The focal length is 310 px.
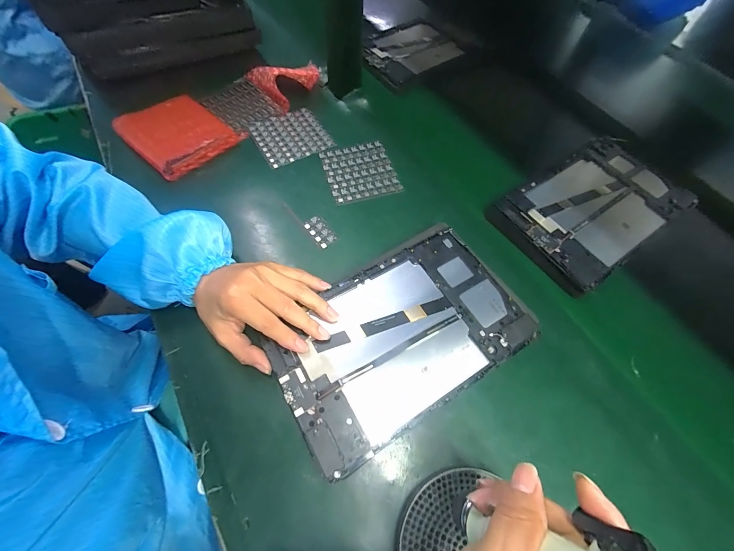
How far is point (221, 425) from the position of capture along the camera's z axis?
0.943ft

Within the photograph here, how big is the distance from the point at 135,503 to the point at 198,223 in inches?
10.08

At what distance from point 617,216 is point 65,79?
1285mm

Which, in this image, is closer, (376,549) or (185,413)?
(376,549)

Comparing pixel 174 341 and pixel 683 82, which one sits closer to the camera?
pixel 174 341

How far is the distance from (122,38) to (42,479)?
52.4 cm

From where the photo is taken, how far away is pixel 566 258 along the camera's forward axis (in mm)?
359

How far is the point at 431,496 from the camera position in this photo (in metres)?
0.257

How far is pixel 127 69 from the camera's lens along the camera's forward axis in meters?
0.434

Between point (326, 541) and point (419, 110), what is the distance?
0.573 metres

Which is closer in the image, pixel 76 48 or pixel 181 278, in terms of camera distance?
pixel 181 278

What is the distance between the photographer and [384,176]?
43.4cm

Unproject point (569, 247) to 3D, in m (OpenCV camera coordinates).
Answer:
(0.237, -0.033, 0.365)

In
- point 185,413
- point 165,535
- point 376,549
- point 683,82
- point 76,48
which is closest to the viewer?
point 376,549

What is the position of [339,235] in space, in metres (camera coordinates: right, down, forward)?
(-0.034, -0.049, 0.389)

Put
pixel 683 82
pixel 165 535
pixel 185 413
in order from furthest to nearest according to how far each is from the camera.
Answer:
pixel 683 82 → pixel 165 535 → pixel 185 413

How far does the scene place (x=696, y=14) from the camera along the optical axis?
2.538ft

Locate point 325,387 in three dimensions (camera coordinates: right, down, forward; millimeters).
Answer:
(-37, 99, 275)

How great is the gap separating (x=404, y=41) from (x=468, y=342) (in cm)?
60.7

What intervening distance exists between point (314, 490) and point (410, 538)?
0.084 metres

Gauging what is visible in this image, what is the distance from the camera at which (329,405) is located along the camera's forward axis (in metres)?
0.268

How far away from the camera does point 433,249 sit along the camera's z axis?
1.148ft

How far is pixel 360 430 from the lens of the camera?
0.852 ft
